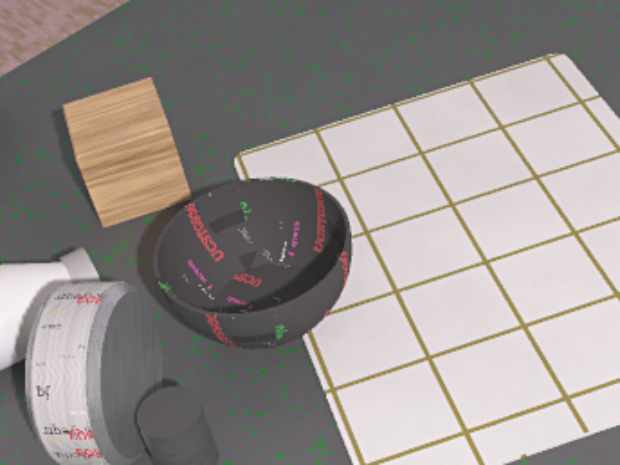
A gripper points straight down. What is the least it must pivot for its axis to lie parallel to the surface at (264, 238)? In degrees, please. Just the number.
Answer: 34
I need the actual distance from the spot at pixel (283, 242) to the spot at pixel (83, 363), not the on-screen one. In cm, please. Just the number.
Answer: 16.2
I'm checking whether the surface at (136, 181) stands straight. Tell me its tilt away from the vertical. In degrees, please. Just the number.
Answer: 0
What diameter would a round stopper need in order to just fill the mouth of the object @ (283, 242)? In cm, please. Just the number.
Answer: 9.5
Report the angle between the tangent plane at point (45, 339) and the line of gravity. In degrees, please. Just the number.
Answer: 71
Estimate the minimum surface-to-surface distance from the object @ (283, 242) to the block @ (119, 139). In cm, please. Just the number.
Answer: 5.8
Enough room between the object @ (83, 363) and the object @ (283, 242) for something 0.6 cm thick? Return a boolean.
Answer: True
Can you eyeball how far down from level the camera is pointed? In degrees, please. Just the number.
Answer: 42
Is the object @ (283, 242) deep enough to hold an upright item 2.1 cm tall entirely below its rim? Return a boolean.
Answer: True
